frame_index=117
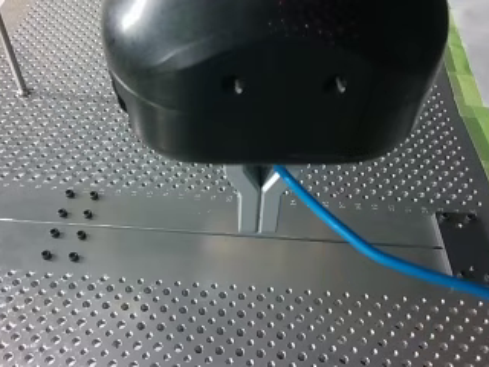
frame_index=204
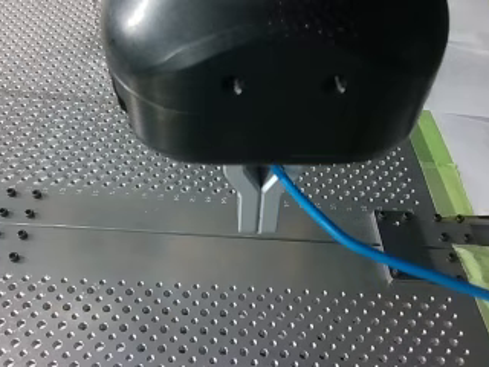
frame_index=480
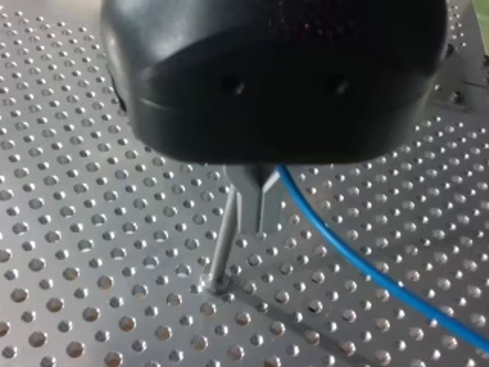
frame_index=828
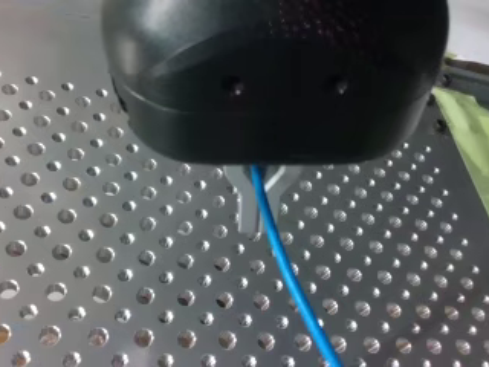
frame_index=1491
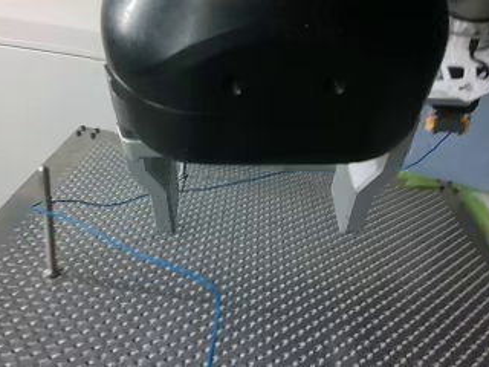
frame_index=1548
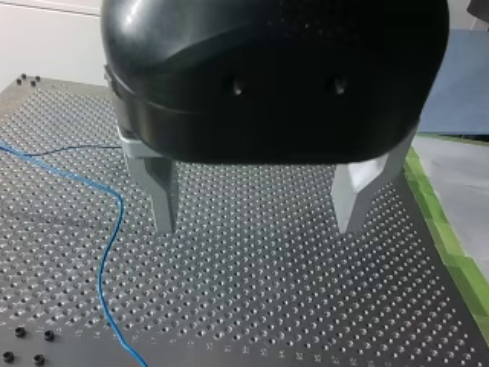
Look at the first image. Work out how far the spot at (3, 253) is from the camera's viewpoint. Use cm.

50.5 cm.

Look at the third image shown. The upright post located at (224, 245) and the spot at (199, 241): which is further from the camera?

The spot at (199, 241).

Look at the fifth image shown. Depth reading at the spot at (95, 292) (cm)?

57.2 cm.

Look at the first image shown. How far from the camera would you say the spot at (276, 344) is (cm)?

45.3 cm.

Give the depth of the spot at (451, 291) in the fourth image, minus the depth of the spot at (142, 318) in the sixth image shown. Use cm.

-22.7 cm.

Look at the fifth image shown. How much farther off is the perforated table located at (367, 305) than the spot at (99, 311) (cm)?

8.4 cm.

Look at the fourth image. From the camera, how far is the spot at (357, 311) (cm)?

25.5 cm.

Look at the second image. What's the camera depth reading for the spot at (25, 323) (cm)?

44.7 cm.

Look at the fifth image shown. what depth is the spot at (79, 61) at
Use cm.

140.9 cm.

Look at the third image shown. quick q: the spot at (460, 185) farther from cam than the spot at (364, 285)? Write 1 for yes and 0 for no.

1

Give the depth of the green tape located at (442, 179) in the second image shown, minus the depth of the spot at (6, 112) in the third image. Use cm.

32.1 cm.

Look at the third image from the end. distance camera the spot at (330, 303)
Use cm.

25.5 cm.

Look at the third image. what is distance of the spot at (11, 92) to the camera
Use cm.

34.4 cm.

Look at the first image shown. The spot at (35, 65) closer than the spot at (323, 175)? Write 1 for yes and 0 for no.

0

